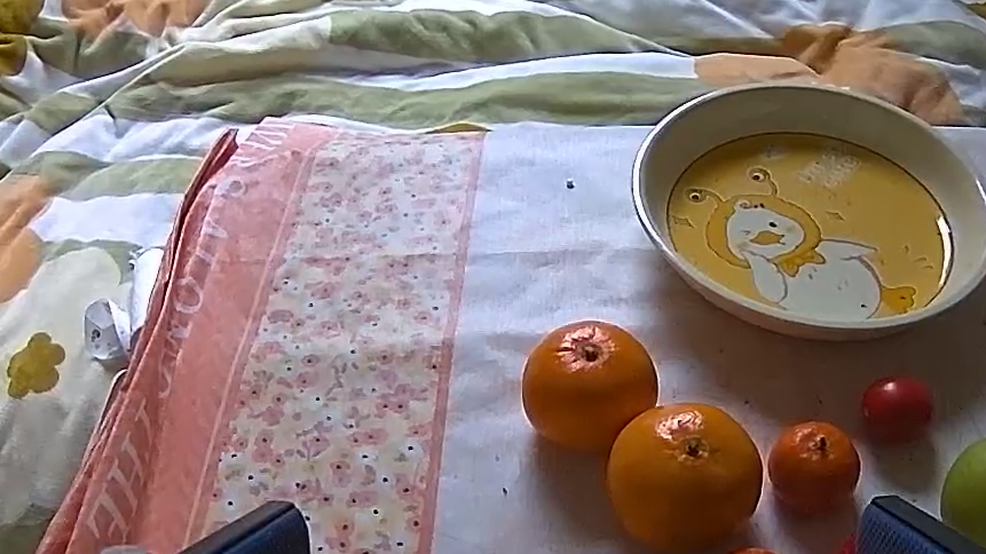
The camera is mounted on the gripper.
required jaw opening for one of the oranges: 6.1 centimetres
the cloth depth: 45.9 centimetres
